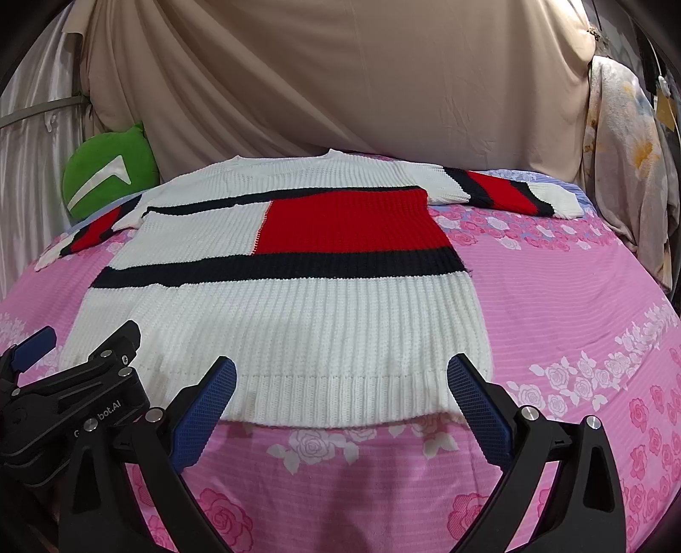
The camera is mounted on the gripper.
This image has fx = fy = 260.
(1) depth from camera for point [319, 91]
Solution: The depth is 0.444 meters.
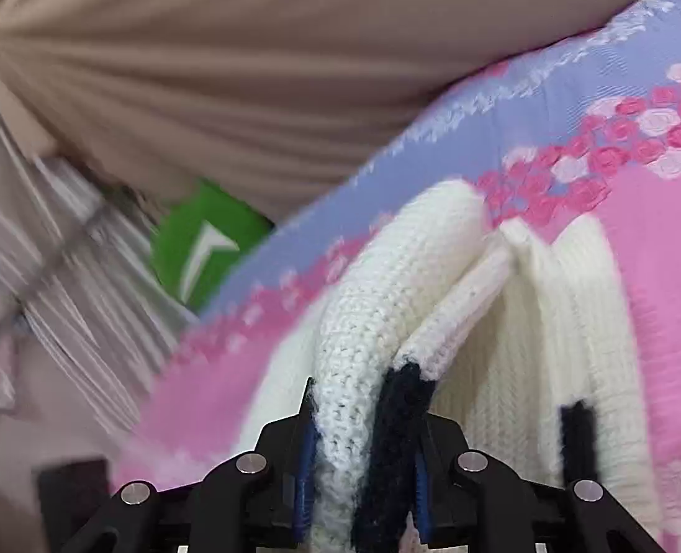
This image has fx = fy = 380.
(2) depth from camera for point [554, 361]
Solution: The depth is 0.144 meters.
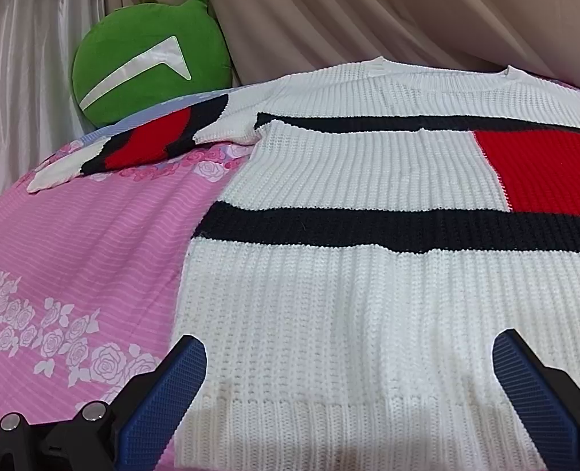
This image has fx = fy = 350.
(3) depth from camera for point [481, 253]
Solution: The depth is 0.187 meters.
